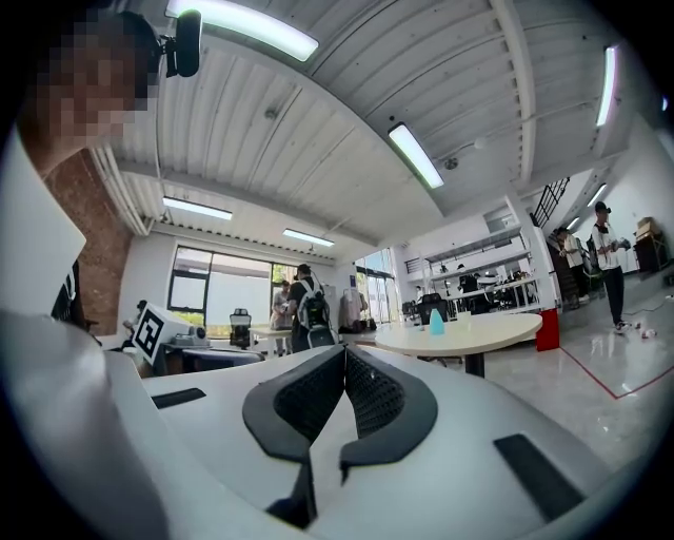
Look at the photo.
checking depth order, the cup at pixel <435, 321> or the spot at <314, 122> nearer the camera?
The cup at pixel <435, 321>.
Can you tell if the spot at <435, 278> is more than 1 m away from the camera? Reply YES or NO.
YES.
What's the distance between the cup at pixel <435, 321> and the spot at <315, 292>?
1.32 m.
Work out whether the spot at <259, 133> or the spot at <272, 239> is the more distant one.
The spot at <272, 239>.
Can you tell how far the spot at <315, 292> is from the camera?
1.81 m.
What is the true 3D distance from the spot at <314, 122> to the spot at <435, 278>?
3.21 m.
